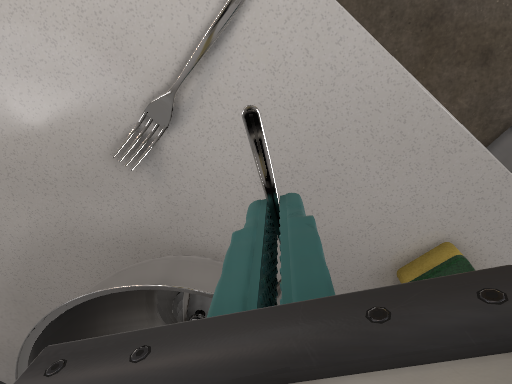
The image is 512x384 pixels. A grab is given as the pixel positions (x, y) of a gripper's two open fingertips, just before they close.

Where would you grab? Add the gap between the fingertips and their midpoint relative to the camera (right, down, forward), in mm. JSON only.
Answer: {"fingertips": [[116, 131], [157, 162]], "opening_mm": 46, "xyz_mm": [-112, -42, 307]}

